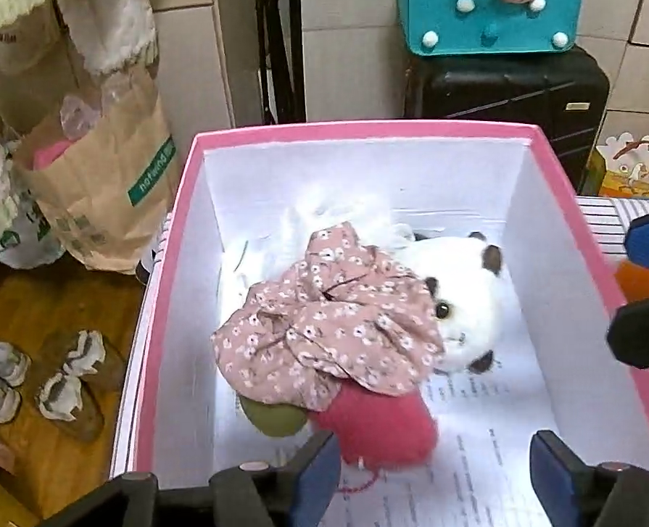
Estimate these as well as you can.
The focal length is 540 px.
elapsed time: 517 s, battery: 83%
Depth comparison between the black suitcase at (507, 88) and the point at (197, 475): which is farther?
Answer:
black suitcase at (507, 88)
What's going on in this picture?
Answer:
A gripper is held over an open white box with pink edges that holds soft toys and a floral fabric item, with a paper bag, shoes and a black case around it.
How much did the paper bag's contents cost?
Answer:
The photo can't tell me what they cost.
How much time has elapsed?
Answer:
517 s
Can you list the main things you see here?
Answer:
Box, plush toys, floral cloth, paper bag, suitcase, shoes
